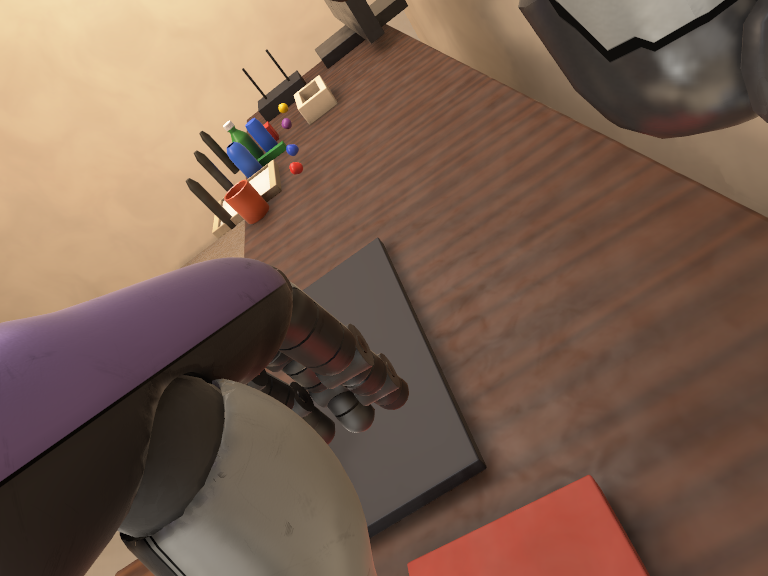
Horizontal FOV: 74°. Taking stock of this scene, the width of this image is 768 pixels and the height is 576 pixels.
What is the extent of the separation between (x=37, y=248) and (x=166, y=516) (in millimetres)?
4070

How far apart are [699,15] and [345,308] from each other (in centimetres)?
65.9

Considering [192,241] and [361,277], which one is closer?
[361,277]

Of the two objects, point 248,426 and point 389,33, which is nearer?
point 248,426

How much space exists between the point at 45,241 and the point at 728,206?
3.960 m

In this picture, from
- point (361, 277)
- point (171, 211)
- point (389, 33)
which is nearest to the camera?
point (361, 277)

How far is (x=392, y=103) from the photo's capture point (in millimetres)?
1173

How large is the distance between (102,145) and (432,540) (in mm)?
3487

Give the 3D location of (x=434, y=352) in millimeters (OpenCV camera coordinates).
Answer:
(57, 73, 571)

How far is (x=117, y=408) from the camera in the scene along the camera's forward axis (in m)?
0.103

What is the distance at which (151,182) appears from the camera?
3.375 metres

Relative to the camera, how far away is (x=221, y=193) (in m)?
3.518

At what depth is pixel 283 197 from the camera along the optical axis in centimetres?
116.9

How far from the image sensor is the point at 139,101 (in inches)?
122.03

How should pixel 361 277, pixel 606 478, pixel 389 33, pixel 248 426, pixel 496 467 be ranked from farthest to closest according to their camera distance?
pixel 389 33 → pixel 361 277 → pixel 496 467 → pixel 606 478 → pixel 248 426

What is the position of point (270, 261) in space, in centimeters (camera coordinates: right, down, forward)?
(-22.0, -5.1, 97.8)

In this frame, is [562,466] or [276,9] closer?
[562,466]

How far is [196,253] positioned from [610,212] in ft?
11.673

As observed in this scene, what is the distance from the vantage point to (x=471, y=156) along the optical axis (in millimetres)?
811

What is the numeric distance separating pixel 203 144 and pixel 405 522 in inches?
130.44

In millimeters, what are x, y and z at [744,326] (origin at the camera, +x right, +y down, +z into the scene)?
(285, 30, 399)

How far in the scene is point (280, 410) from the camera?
0.135 meters

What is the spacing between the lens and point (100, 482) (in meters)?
0.095
